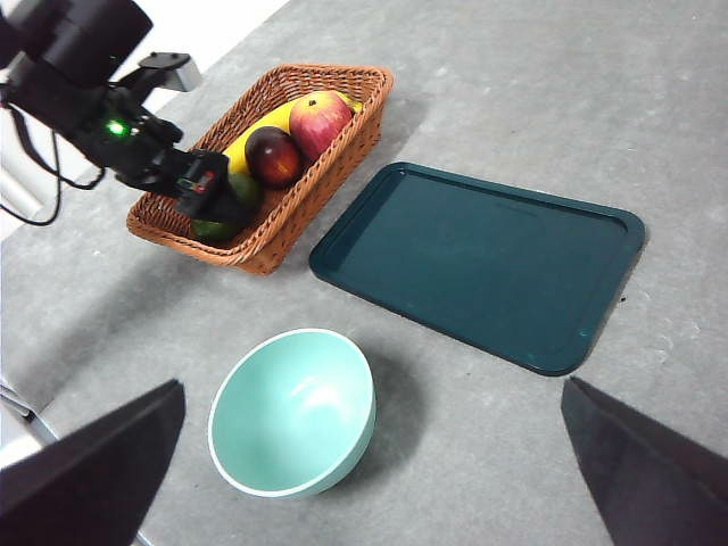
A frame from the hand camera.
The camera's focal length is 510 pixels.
> How much left-right adjustment before the fingers are lined up with the dark teal tray near x=484, y=263? Give it in centimetres.
9.5 cm to the right.
> After going 20 cm forward, am I still short of the dark teal tray near x=484, y=263?
Yep.
